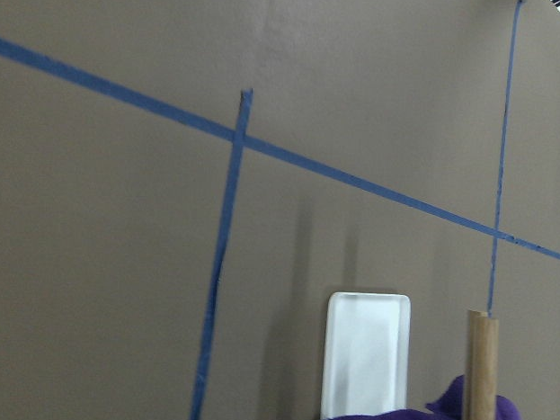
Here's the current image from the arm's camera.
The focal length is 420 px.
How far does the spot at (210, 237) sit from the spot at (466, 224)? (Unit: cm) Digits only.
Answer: 34.9
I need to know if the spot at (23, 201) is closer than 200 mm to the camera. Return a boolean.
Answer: False
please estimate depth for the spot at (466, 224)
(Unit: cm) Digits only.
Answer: 52.0
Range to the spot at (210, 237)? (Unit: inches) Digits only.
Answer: 12.5
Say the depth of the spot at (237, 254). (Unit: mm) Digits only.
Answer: 331
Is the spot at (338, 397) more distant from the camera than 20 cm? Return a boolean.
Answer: True
